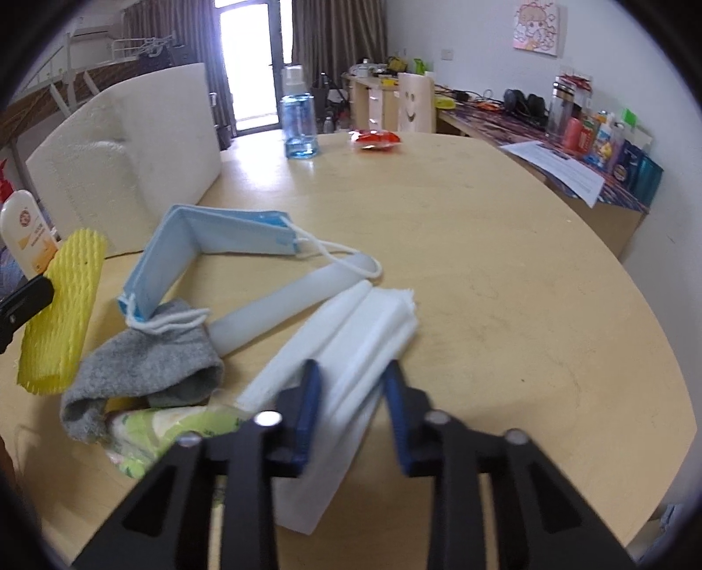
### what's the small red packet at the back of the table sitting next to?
a clear blue bottle

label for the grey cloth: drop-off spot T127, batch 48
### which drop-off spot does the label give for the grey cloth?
the label says drop-off spot T127.

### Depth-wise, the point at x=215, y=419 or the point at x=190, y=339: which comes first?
The point at x=215, y=419.

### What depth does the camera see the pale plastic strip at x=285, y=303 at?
14.0 cm.

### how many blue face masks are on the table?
there's one blue face mask.

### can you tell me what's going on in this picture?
a black gripper is reaching over a light wooden table with a blue face mask, a grey cloth, a folded white cloth and some other small items on it, in a room with a desk and curtains behind.

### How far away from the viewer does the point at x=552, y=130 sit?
54.9 cm.

